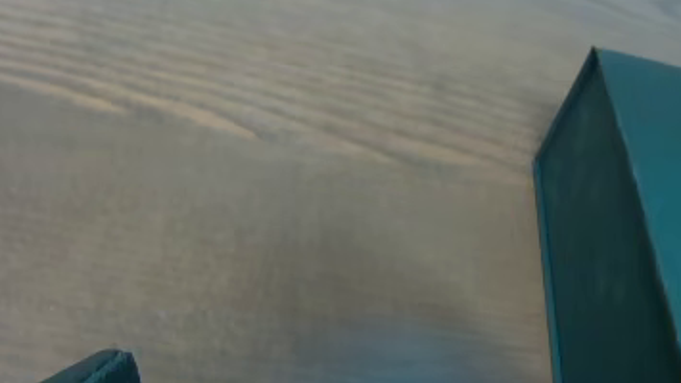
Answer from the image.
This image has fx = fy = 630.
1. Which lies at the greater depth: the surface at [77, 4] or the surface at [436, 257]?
the surface at [77, 4]
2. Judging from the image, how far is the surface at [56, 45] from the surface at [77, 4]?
39mm
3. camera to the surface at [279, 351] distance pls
245mm
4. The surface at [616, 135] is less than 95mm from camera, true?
nope
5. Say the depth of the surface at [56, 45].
342mm
